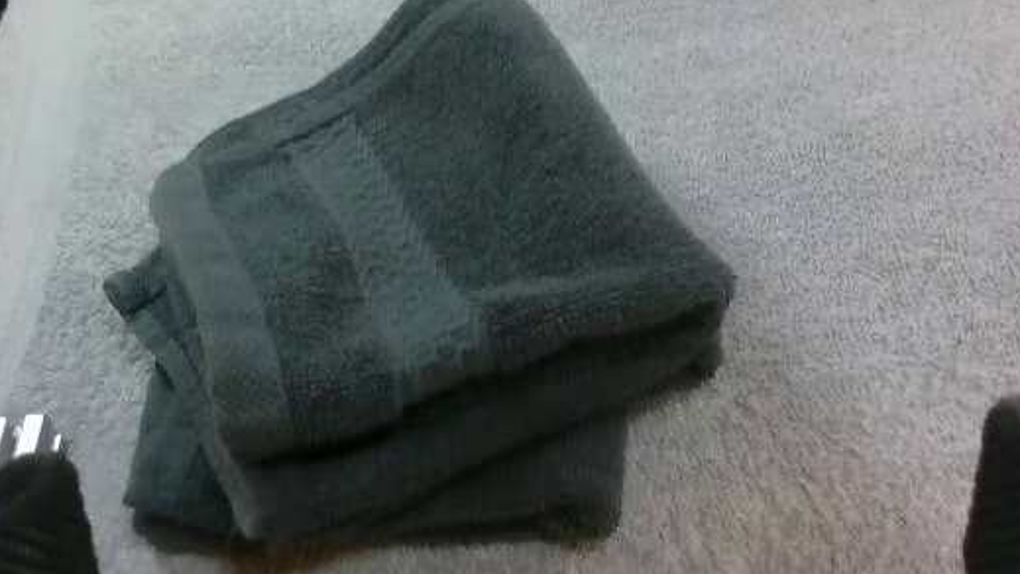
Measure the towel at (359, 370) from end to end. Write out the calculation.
True span ≈ 17.0 cm
Edges: (160, 518), (638, 163)
Span in the image = sqrt((638 - 160)^2 + (518 - 163)^2) = 595 px
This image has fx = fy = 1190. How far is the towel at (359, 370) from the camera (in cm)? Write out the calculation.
Depth = focal length * true span / span in the image = 1190 * 17.0 / 595 = 34.0 cm
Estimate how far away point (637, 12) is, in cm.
49.1
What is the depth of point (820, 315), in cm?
37.5
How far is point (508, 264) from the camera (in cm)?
33.6
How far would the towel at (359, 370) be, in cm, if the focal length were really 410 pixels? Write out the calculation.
Depth = focal length * true span / span in the image = 410 * 17.0 / 595 = 11.7 cm
